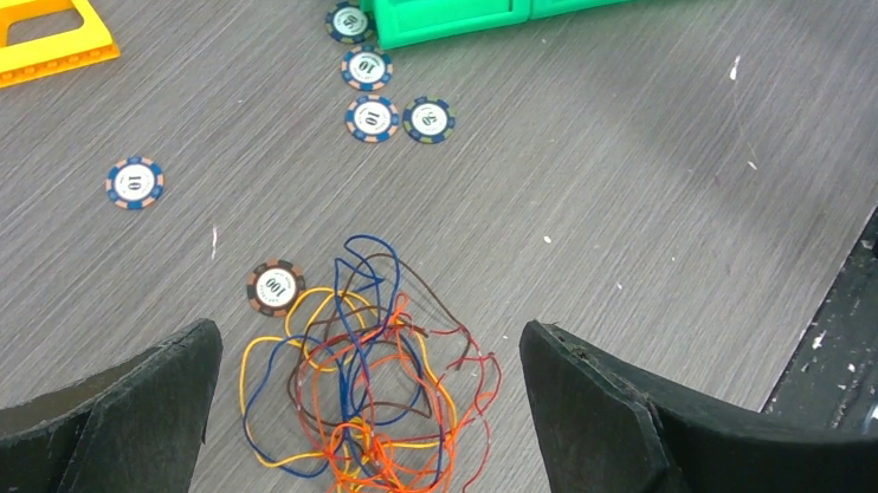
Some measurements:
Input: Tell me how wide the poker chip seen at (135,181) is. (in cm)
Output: 4.1 cm
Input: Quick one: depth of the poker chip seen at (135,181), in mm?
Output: 366 mm
